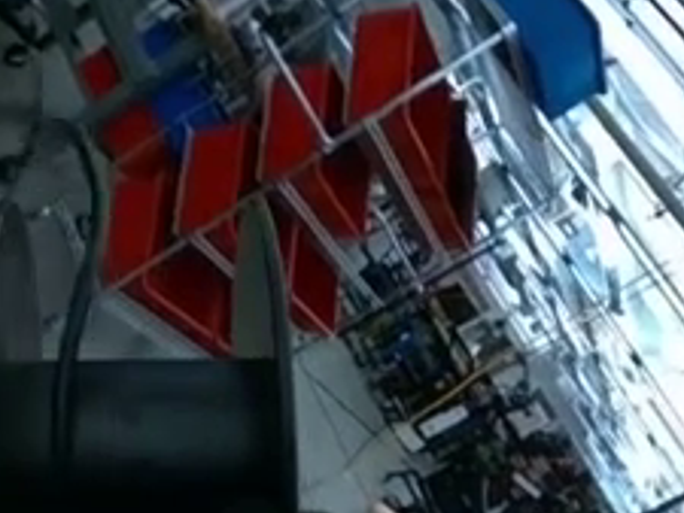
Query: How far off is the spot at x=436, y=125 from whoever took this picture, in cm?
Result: 344.3
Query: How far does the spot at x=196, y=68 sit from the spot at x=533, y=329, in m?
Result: 2.188
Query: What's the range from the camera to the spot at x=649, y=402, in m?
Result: 4.653
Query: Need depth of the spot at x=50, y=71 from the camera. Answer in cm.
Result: 439.1
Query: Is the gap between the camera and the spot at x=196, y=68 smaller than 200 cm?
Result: no
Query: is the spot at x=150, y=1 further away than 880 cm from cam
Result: no
